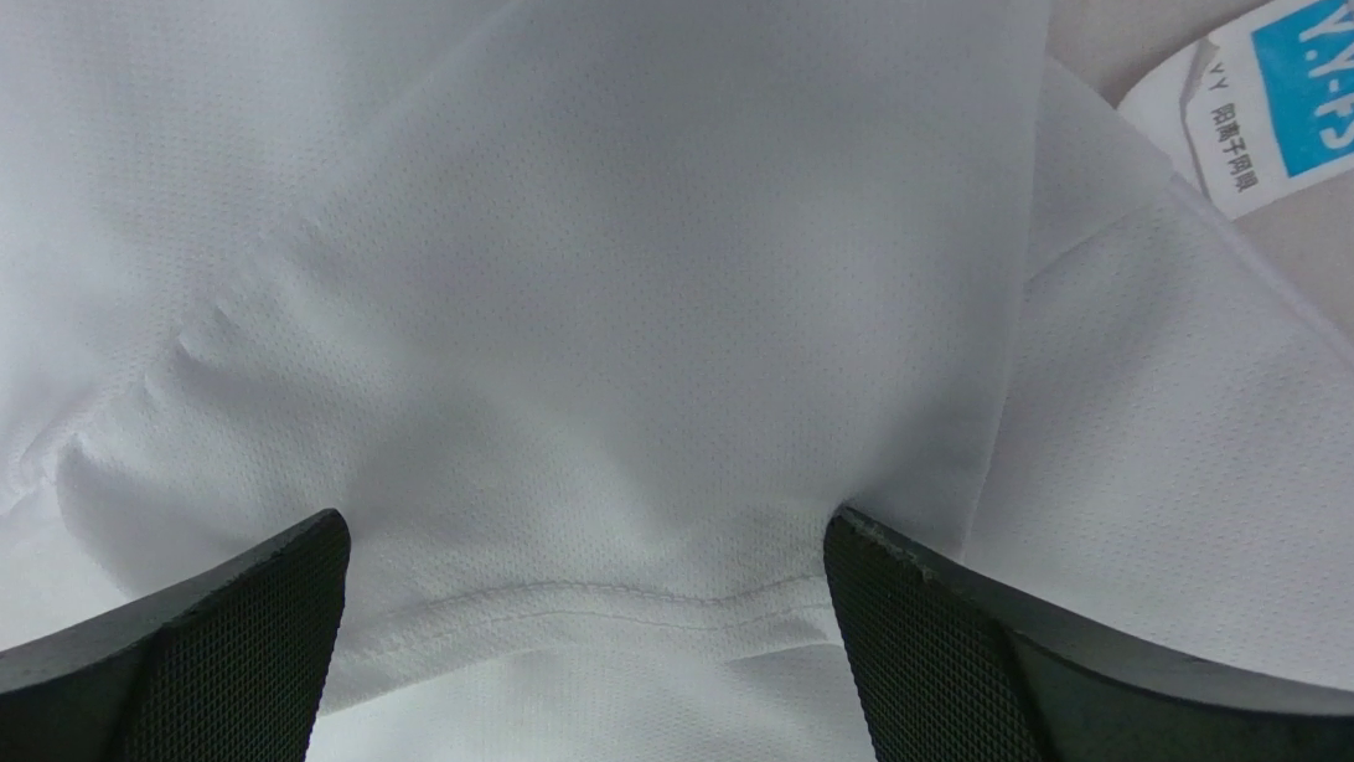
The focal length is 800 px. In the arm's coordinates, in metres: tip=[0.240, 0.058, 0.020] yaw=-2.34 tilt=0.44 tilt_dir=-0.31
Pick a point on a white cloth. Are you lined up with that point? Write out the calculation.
White cloth: pixel (574, 277)
Spot straight below the gripper: (598, 503)
Offset right in the image ≈ -0.004 m
Offset up in the image ≈ 0.045 m
Image right, in the arm's axes = (cos(yaw), sin(yaw)) = (cos(-2.34), sin(-2.34)) = (-0.696, -0.718)
Image up, in the arm's axes = (-sin(yaw), cos(yaw)) = (0.718, -0.696)
Move = offset right * image right + offset up * image up = -0.004 * (-0.696, -0.718) + 0.045 * (0.718, -0.696) = (0.035, -0.028) m
New position = tip + move = (0.240, 0.058) + (0.035, -0.028) = (0.275, 0.030) m
Length of the move = sqrt(0.035^2 + (-0.028)^2) = 0.045 m
Lined up (within 0.02 m)? 0.045 >= 0.02, so no
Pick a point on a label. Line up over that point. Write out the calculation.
Label: pixel (1252, 106)
Spot straight below the gripper: (598, 503)
Offset right in the image ≈ 0.090 m
Offset up in the image ≈ 0.073 m
Image right, in the arm's axes = (cos(yaw), sin(yaw)) = (cos(-2.34), sin(-2.34)) = (-0.696, -0.718)
Image up, in the arm's axes = (-sin(yaw), cos(yaw)) = (0.718, -0.696)
Move = offset right * image right + offset up * image up = 0.090 * (-0.696, -0.718) + 0.073 * (0.718, -0.696) = (-0.010, -0.115) m
New position = tip + move = (0.240, 0.058) + (-0.010, -0.115) = (0.230, -0.057) m
Length of the move = sqrt((-0.010)^2 + (-0.115)^2) = 0.115 m
Lined up to begin with (within 0.02 m)? 0.115 >= 0.02, so no
